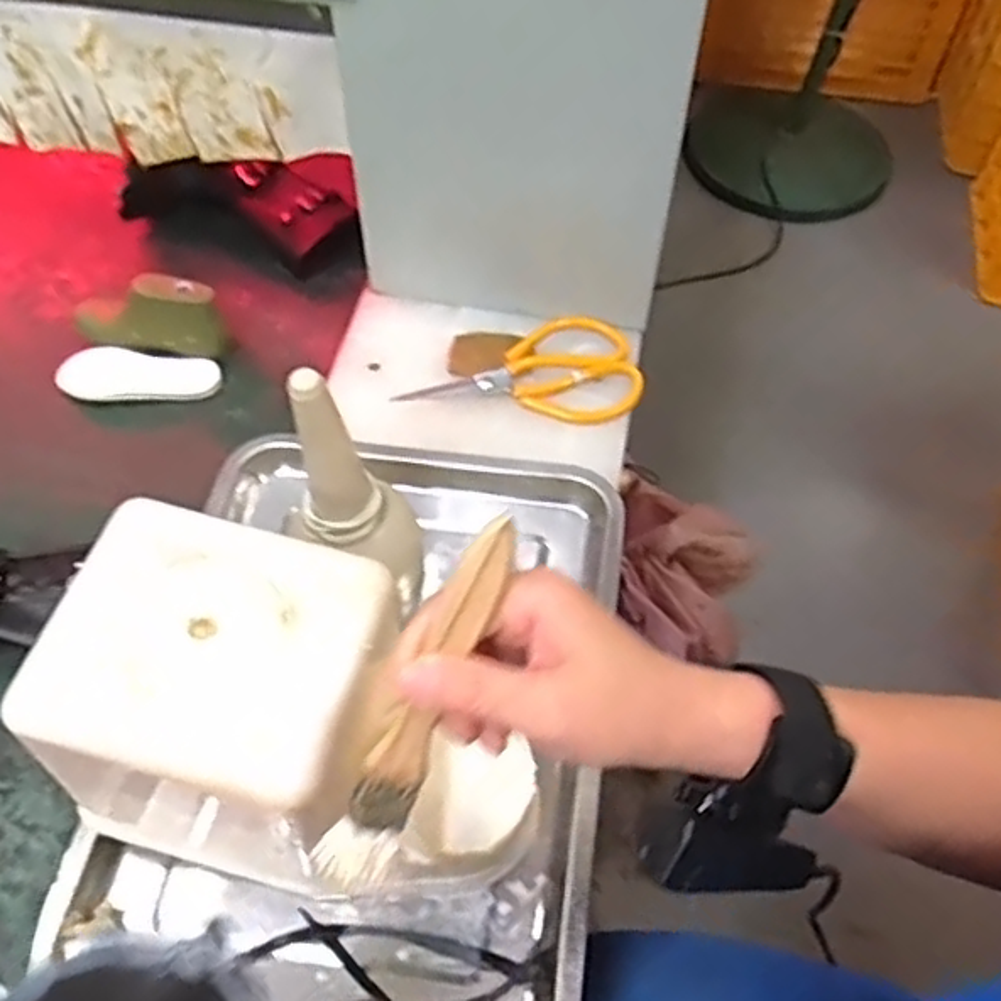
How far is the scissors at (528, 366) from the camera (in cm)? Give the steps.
Edges: (392, 400), (643, 375)
Actual span across the line of sight ≈ 19.8 cm
Span in the image = √((643 - 392)² + (400 - 375)²) = 252 px
Focal length ≈ 940 px
Distance = focal length · actual span / span in the image = 940 · 19.8 / 252 = 73.9 cm
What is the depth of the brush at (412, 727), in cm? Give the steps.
Edges: (515, 530), (337, 885)
Actual span across the line of sight ≈ 13.9 cm
Span in the image = √((515 - 337)² + (885 - 530)²) = 397 px
Distance = focal length · actual span / span in the image = 940 · 13.9 / 397 = 32.9 cm
